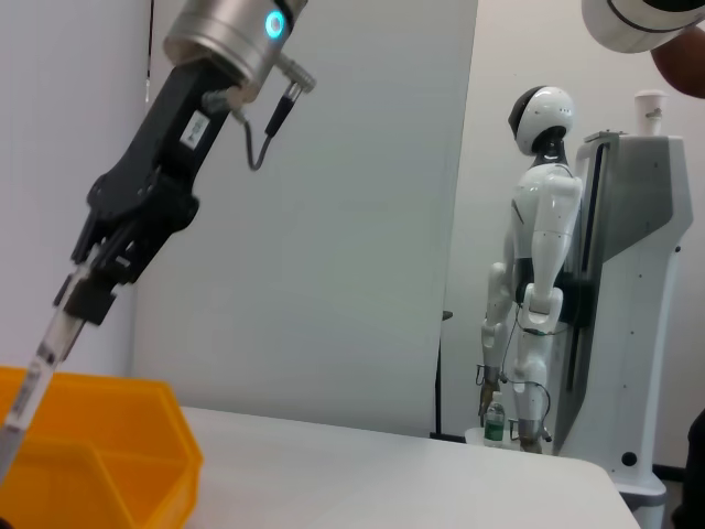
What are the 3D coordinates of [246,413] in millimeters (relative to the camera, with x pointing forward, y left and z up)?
(869, 128, -190)

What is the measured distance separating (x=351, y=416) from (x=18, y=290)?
16.49 inches

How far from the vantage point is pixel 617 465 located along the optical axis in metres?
1.989

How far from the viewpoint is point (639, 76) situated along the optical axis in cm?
251.0

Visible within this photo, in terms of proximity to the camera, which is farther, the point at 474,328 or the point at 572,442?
the point at 474,328

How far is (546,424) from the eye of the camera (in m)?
2.017

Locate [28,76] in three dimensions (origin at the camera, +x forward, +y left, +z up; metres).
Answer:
(0.621, 0.290, 0.175)

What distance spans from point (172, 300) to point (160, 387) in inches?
14.21

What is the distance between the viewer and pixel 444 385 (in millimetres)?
2682

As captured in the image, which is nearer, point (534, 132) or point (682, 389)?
point (534, 132)

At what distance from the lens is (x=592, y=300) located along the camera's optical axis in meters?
1.965

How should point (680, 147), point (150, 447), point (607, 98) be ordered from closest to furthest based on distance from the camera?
1. point (150, 447)
2. point (680, 147)
3. point (607, 98)

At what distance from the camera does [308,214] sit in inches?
33.50

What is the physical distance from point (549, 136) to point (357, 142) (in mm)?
1386

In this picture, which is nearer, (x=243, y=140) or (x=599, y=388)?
(x=243, y=140)

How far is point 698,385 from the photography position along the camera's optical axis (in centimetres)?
264.9

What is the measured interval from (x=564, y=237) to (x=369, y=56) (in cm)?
113.2

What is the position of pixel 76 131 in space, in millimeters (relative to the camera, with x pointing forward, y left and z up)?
(715, 283, 143)

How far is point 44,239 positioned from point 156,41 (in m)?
0.337

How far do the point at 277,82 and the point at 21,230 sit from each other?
36.8 cm

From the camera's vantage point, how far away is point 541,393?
182.6 centimetres

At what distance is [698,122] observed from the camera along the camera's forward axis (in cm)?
253.3

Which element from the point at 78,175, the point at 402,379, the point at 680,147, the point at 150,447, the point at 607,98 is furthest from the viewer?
the point at 607,98
